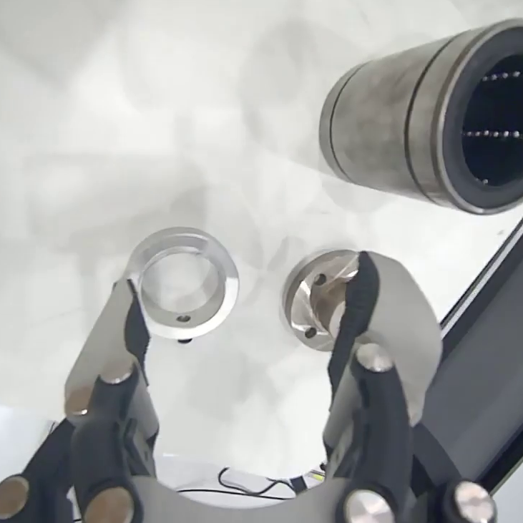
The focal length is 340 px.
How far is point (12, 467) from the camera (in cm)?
47.3
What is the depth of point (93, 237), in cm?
14.3
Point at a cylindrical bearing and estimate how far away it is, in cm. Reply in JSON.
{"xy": [451, 116], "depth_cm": 8.6}
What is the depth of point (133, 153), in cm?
13.5
